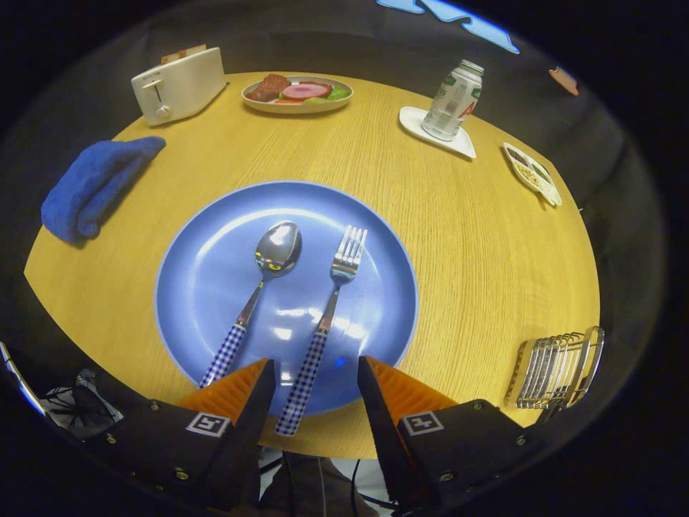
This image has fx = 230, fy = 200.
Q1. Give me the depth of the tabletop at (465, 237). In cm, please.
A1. 25

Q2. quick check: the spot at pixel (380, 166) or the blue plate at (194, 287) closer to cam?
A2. blue plate at (194, 287)

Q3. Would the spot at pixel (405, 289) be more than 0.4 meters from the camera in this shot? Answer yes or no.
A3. no

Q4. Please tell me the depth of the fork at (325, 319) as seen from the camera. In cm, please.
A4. 17

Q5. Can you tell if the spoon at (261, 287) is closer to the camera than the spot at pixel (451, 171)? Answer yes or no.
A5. yes

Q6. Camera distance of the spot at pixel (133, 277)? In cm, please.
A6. 16

